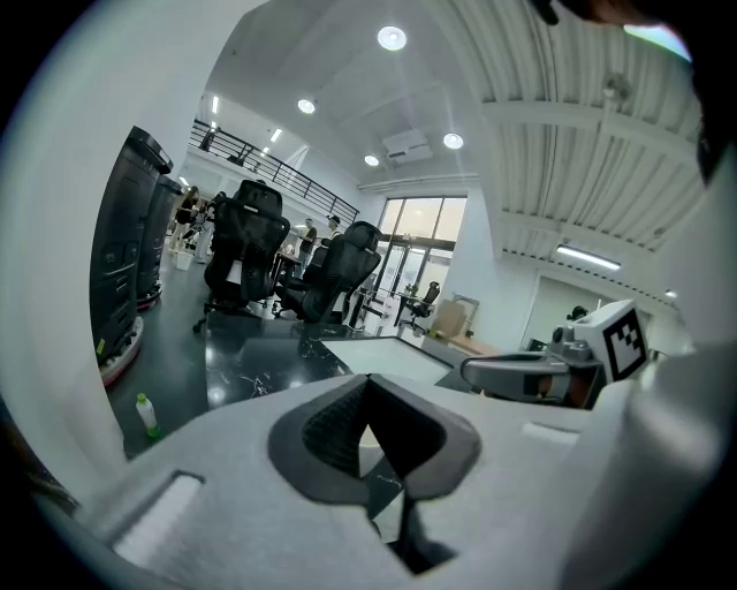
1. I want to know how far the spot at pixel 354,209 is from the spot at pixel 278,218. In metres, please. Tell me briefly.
Just about 6.30 metres.
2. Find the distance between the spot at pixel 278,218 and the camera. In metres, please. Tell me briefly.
About 0.97 metres from the camera.
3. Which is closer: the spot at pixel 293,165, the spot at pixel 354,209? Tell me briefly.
The spot at pixel 293,165, it seems.
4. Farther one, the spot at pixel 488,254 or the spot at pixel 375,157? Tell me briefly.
the spot at pixel 375,157
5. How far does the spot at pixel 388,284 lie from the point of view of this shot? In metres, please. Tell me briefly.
6.31 metres.
